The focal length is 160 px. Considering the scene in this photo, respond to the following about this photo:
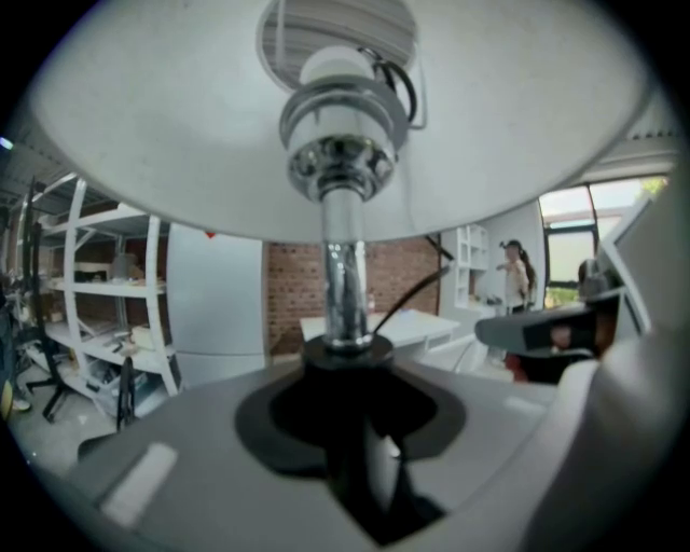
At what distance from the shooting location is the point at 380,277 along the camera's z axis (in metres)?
1.696

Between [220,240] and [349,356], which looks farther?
[220,240]

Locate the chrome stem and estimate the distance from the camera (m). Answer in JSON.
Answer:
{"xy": [345, 280], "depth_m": 0.072}

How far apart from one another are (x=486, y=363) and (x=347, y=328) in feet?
8.883

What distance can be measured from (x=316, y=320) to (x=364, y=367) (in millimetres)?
1254

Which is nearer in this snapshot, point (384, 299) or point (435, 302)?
point (384, 299)

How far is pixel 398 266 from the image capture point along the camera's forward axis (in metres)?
1.782

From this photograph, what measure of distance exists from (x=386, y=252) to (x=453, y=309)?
1.114 meters

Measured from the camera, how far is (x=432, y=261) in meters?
1.995

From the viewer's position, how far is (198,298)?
63.1 centimetres

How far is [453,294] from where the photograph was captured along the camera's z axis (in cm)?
179.1

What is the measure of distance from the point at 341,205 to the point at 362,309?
0.170 ft

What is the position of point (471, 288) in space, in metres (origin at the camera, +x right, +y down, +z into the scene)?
(2.056, 0.202, 2.279)

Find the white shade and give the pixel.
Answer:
(518, 119)

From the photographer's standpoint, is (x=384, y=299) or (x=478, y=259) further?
(x=478, y=259)

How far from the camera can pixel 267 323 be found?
1.291 meters

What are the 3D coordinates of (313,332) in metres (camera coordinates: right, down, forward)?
(-0.212, 0.363, 1.000)

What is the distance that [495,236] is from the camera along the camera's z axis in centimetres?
202.5

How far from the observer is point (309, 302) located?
1435mm
